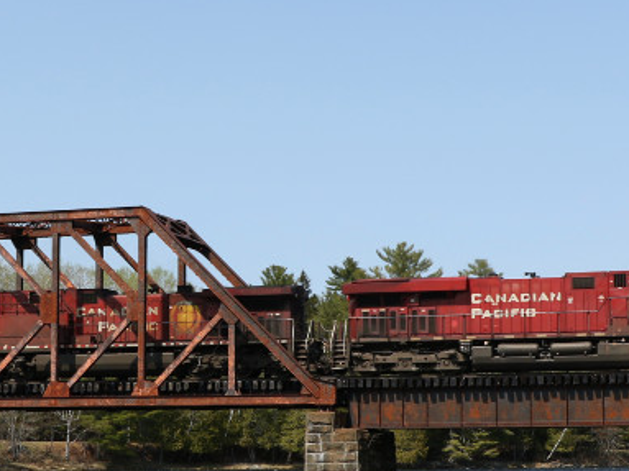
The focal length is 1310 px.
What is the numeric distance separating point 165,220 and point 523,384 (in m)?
15.8

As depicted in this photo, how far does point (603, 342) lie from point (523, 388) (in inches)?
183

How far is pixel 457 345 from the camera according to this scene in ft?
184

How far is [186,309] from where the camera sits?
56.5 m

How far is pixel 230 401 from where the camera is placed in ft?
169

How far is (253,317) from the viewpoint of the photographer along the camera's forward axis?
55.2 m

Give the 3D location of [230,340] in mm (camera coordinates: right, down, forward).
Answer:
(-3311, 4145, 51600)

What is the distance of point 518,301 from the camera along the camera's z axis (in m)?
55.6

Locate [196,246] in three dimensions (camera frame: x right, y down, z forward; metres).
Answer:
(-5.12, 0.50, 56.67)

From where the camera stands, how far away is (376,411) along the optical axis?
53409 mm

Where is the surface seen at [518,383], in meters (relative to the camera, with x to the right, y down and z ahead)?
(8.02, 5.85, 52.31)

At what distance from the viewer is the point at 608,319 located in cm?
5483

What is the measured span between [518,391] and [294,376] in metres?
8.89

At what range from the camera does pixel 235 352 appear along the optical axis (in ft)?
173

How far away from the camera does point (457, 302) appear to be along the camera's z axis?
186 feet

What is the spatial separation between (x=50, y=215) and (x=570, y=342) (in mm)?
22152

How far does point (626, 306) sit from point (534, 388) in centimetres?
576

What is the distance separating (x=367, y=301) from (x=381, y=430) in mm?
5718
